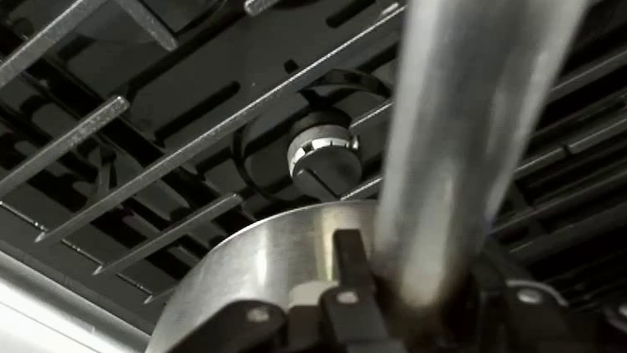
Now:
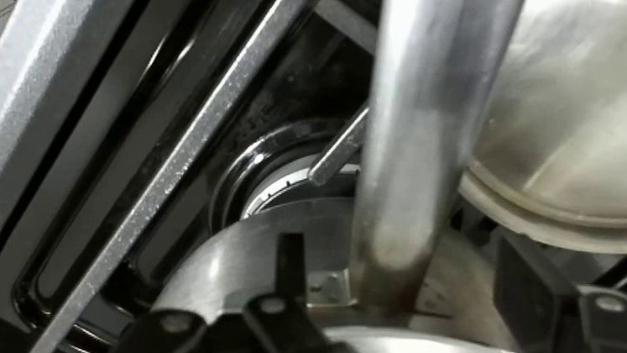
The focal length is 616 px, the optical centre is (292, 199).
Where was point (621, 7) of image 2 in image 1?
out of view
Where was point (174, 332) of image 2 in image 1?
on the gripper
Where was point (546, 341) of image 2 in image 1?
on the gripper
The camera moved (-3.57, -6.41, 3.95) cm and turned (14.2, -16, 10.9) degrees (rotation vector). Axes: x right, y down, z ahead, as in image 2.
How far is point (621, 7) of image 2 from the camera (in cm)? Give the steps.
Match in image 1: out of view, so can't triangulate
Estimated depth ≈ 20.1 cm
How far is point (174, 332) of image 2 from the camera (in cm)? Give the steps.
Match in image 1: it moves with the camera, so can't triangulate
Estimated depth ≈ 11.6 cm
